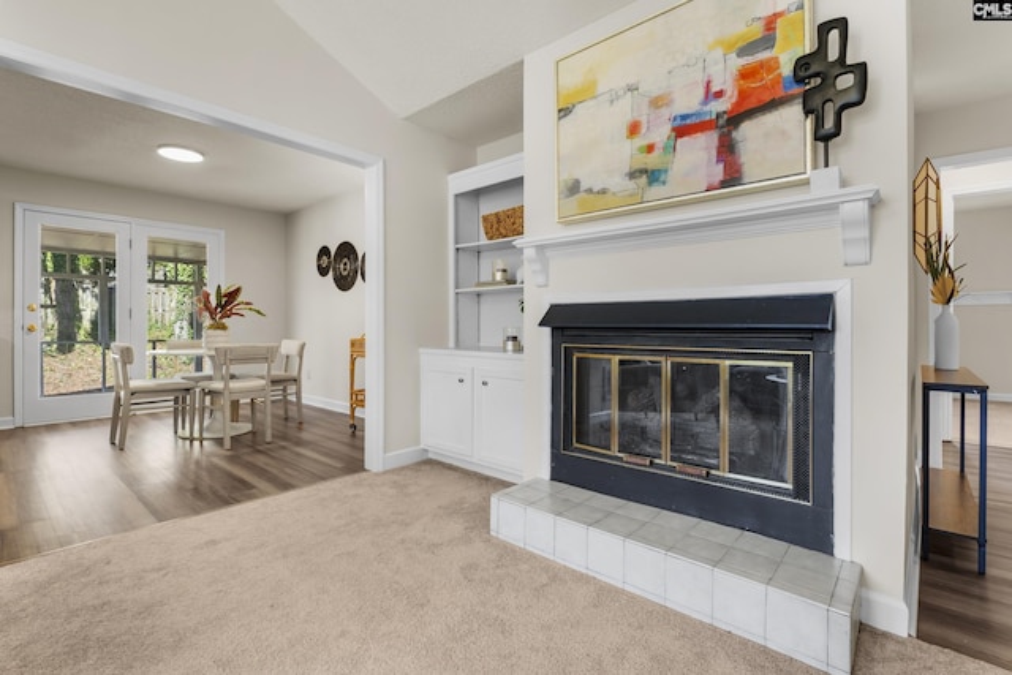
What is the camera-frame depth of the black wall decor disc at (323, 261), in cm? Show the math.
Edges: (323, 245), (323, 277)
Real size parallel to the image plane ≈ 39.9 cm
Apparent size = 277 - 245 = 32 px
Focal length ≈ 500 px
Depth = focal length · real size / apparent size = 500 · 39.9 / 32 = 623.4 cm
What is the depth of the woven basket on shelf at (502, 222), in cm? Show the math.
Edges: (480, 222), (523, 222)
Real size parallel to the image plane ≈ 30.4 cm
Apparent size = 523 - 480 = 43 px
Depth = focal length · real size / apparent size = 500 · 30.4 / 43 = 353.5 cm
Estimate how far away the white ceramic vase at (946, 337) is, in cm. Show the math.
Edges: (947, 304), (947, 371)
Real size parallel to the image plane ≈ 32.7 cm
Apparent size = 371 - 304 = 67 px
Depth = focal length · real size / apparent size = 500 · 32.7 / 67 = 244.0 cm
